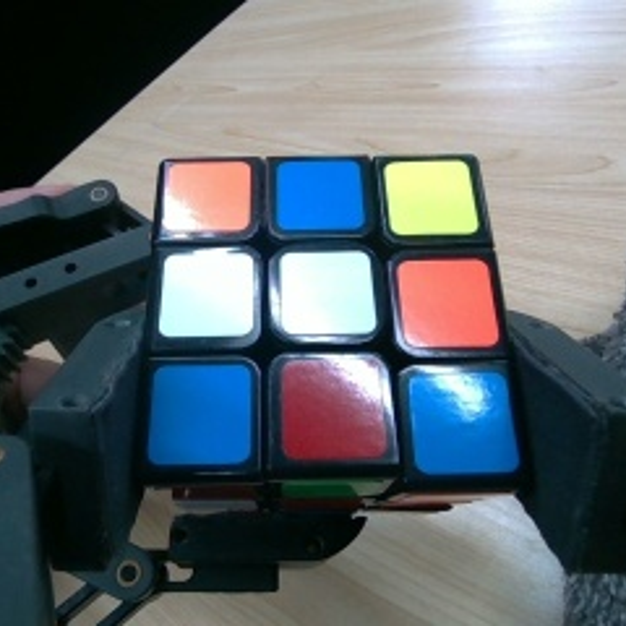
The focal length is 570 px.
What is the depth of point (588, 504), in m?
0.070
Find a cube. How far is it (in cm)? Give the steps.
Location: (327, 314)
Opposite edges: (147, 332), (504, 332)
Span in the image = 504 − 147 = 357 px
True span ≈ 5.5 cm
Depth = focal length × true span / span in the image = 570 × 5.5 / 357 = 8.8 cm
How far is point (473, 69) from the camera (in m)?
0.348
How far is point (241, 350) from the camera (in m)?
0.085
